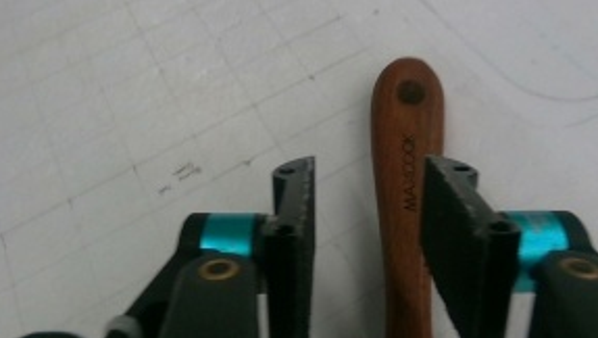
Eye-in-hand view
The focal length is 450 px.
- Point to the handle.
- <407, 138>
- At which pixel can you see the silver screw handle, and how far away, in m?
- Not in frame
